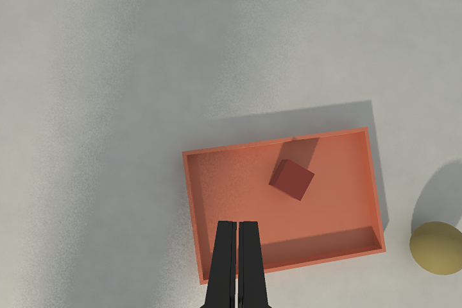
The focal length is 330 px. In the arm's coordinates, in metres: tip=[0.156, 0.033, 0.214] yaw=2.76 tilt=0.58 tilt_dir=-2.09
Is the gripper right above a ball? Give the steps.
Ball: at (439, 248)
Going straight down, the gripper lands at: (224, 200)
Gap right in the picture ≈ 0.169 m
Gap up in the picture ≈ -0.031 m
Picture right, in the arm's axes = (cos(yaw), sin(yaw)) = (cos(2.76), sin(2.76)) = (-0.928, 0.372)
Picture up, in the arm's axes = (-sin(yaw), cos(yaw)) = (-0.372, -0.928)
Move = gap right × picture right + gap up × picture up = 0.169 × (-0.928, 0.372) + (-0.031) × (-0.372, -0.928) = (-0.145, 0.092) m
Target = tip + move = (0.156, 0.033) + (-0.145, 0.092) = (0.011, 0.125) m
Distance to move = √((-0.145)² + 0.092²) = 0.172 m
Lined up (within 0.02 m)? 0.172 ≥ 0.02, so no
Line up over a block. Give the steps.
Block: at (291, 179)
Going straight down, the gripper lands at: (224, 200)
Gap right in the picture ≈ 0.052 m
Gap up in the picture ≈ 0.021 m
Picture right, in the arm's axes = (cos(yaw), sin(yaw)) = (cos(2.76), sin(2.76)) = (-0.928, 0.372)
Picture up, in the arm's axes = (-sin(yaw), cos(yaw)) = (-0.372, -0.928)
Move = gap right × picture right + gap up × picture up = 0.052 × (-0.928, 0.372) + 0.021 × (-0.372, -0.928) = (-0.056, 0.000) m
Target = tip + move = (0.156, 0.033) + (-0.056, 0.000) = (0.100, 0.033) m
Distance to move = √((-0.056)² + 0.000²) = 0.056 m
Lined up already (within 0.02 m)? 0.056 ≥ 0.02, so no
